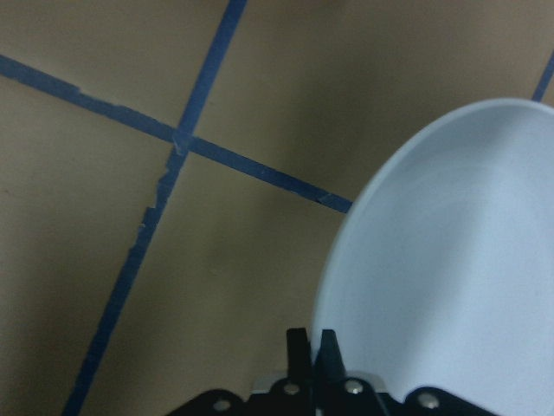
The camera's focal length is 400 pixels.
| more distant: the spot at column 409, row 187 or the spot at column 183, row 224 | the spot at column 183, row 224 |
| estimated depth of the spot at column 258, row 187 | 10.5 in |
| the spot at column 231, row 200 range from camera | 10.3 in |
